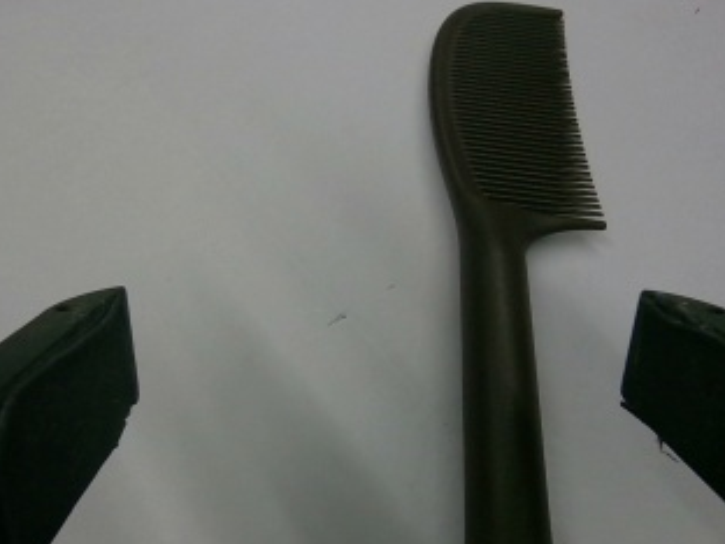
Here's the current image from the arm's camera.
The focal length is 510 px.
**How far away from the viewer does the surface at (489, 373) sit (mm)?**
Its depth is about 134 mm.

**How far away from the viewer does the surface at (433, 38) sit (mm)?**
Its depth is about 199 mm.

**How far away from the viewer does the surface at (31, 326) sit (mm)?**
Its depth is about 69 mm.

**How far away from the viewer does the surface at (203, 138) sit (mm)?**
Its depth is about 176 mm.

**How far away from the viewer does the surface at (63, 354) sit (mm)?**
Its depth is about 64 mm.

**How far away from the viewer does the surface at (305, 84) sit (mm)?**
Its depth is about 188 mm.

